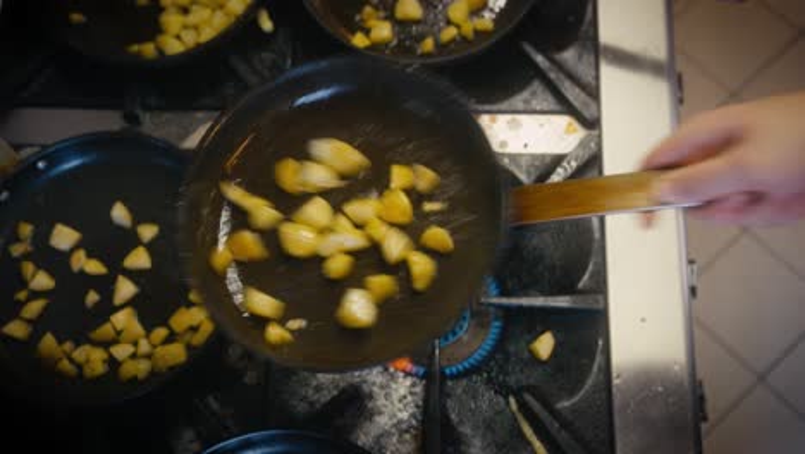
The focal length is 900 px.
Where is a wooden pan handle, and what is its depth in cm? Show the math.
Pixel: (587, 198)
Edge pixels: (511, 205), (690, 203)
Size in pixels = sqrt((690 - 511)**2 + (205 - 203)**2) = 179 px
Physical size ~ 14.9 cm
Depth = focal length * physical size / size in pixels = 900 * 14.9 / 179 = 74.9 cm
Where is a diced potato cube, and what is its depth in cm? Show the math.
Pixel: (337, 155)
Edge pixels: (308, 143), (368, 167)
Size in pixels = sqrt((368 - 308)**2 + (167 - 143)**2) = 65 px
Physical size ~ 5.8 cm
Depth = focal length * physical size / size in pixels = 900 * 5.8 / 65 = 80.3 cm
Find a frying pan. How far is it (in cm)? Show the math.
Pixel: (384, 138)
Edge pixels: (181, 224), (652, 176)
Size in pixels = sqrt((652 - 181)**2 + (224 - 176)**2) = 473 px
Physical size ~ 41.9 cm
Depth = focal length * physical size / size in pixels = 900 * 41.9 / 473 = 79.7 cm
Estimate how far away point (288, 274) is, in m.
0.789
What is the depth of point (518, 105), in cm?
98.0
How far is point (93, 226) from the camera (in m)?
0.944
